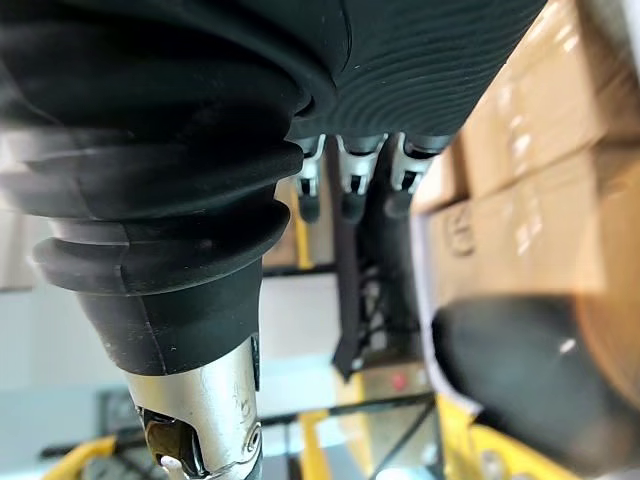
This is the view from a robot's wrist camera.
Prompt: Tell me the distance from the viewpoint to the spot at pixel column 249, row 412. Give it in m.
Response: about 0.093 m

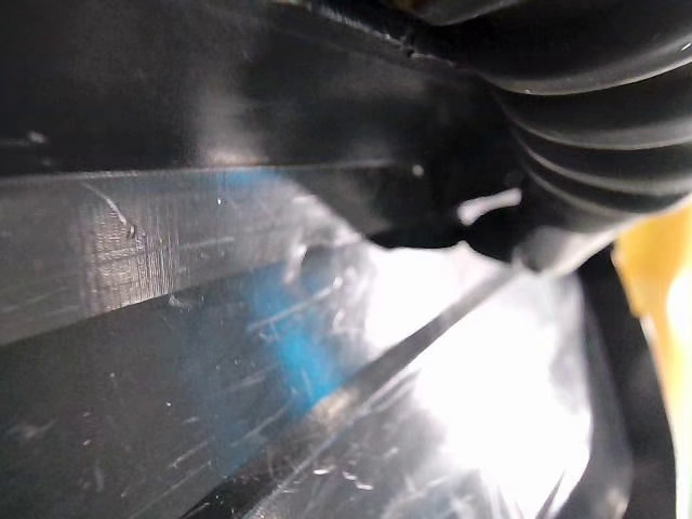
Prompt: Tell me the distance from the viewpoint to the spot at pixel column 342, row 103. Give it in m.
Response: about 0.072 m

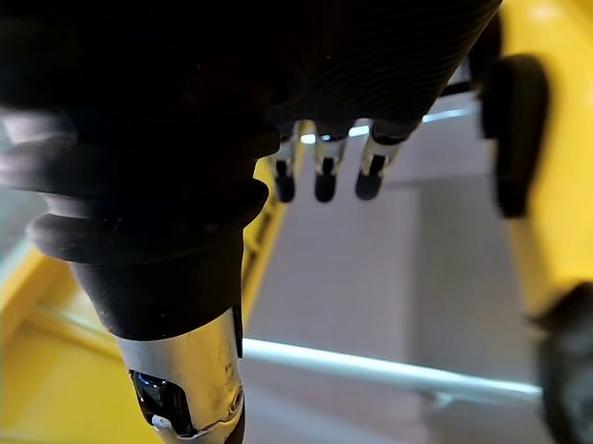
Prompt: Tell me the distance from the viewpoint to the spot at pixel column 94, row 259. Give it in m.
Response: about 0.073 m

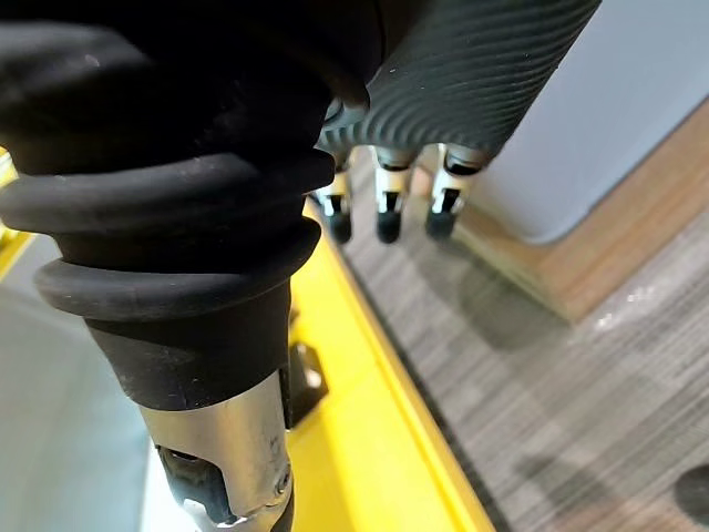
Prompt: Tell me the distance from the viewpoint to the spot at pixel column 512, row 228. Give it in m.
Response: about 0.331 m

